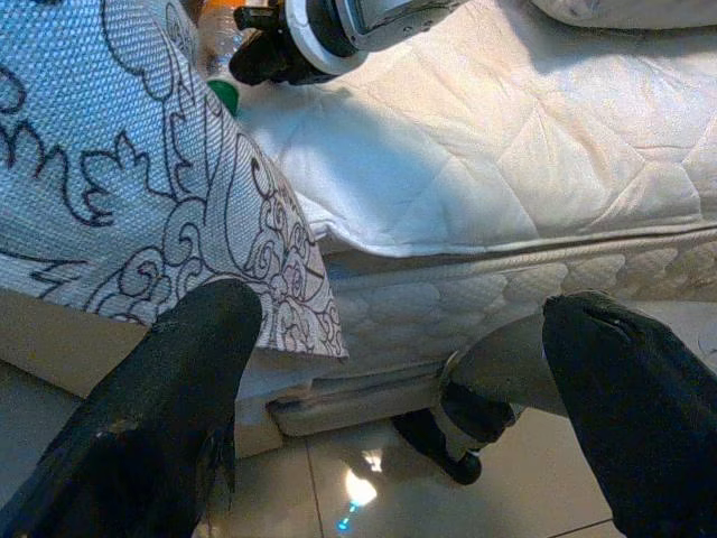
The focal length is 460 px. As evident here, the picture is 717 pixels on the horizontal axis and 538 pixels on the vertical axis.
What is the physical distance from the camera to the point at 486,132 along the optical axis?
0.384 m

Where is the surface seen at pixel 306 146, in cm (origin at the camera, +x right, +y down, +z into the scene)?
(-4.2, -9.3, 34.2)

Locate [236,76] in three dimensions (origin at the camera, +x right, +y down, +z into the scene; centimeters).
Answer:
(-8.9, -13.8, 32.2)

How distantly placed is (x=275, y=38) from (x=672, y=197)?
15.20 inches

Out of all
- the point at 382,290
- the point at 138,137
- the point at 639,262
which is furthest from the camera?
the point at 639,262

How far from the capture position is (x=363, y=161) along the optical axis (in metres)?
0.344

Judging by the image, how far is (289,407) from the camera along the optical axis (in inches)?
22.43

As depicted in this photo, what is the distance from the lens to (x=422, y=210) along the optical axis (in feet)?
1.150

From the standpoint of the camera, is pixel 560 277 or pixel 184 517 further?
pixel 560 277

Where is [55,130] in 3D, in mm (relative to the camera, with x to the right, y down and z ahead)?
(-71, -33, 105)

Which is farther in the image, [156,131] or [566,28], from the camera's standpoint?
[566,28]

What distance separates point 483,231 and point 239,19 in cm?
23.5

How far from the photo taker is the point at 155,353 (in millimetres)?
68

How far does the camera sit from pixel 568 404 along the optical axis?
0.291ft

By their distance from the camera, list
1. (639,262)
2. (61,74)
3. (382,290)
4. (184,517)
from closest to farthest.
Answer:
1. (184,517)
2. (61,74)
3. (382,290)
4. (639,262)

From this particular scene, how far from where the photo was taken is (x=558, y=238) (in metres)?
0.414

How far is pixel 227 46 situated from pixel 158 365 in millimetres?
358

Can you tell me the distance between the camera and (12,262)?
0.349 ft

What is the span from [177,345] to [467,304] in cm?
39.5

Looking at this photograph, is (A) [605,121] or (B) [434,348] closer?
(A) [605,121]

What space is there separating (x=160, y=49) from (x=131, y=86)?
0.016 metres

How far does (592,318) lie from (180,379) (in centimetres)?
7.1

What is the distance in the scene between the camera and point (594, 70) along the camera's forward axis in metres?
0.422
